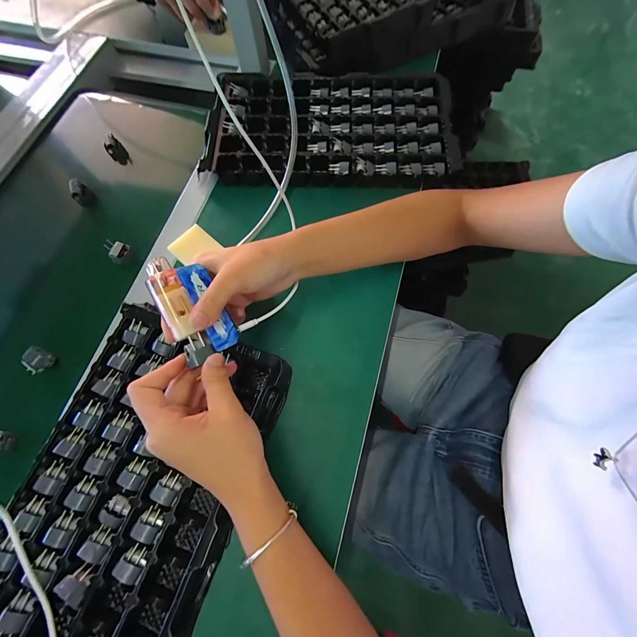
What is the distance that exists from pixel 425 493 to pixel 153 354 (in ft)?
1.306

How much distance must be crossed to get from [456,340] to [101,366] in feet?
1.615

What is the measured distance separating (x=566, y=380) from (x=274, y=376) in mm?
263

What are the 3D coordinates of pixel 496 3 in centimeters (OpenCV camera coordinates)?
(32.0, -56.6, 53.6)

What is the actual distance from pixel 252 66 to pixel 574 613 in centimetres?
72.0

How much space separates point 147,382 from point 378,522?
0.397m

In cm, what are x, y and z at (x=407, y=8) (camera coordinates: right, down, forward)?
(14.3, -49.9, 48.0)

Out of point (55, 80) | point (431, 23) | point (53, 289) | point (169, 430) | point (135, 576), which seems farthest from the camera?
point (55, 80)

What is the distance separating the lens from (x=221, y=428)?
233mm

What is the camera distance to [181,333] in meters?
0.250

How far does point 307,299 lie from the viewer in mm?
373

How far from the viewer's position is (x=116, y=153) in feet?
1.592

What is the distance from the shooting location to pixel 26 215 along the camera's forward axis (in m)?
0.504

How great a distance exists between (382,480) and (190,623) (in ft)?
0.985

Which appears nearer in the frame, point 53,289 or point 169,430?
point 169,430

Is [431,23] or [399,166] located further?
[431,23]

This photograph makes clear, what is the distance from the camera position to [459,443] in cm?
40.5

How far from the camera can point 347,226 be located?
31.3 cm

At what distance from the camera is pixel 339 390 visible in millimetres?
357

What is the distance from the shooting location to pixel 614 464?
197 millimetres

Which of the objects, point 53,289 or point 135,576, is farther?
point 53,289

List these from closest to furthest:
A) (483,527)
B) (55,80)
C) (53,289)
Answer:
(483,527)
(53,289)
(55,80)

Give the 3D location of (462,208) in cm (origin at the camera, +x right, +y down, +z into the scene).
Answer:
(16.5, -12.6, 34.3)
